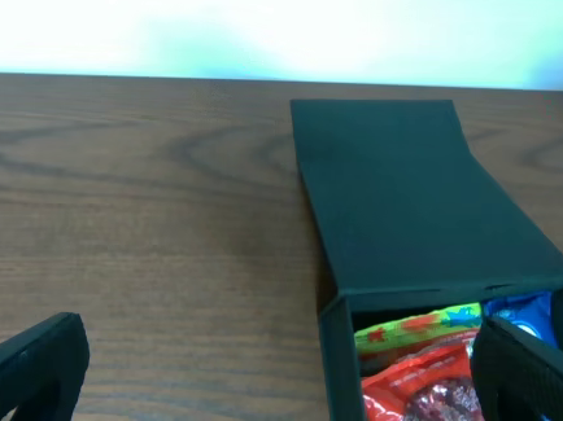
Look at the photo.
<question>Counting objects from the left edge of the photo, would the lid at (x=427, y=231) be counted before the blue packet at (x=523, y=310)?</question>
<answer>Yes.</answer>
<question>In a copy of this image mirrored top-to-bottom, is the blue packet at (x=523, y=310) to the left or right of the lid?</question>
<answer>Right.</answer>
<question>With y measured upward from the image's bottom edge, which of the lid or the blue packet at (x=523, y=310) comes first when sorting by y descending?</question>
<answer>The lid.</answer>
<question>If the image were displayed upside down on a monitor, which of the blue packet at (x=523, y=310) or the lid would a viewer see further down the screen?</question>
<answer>The lid.</answer>
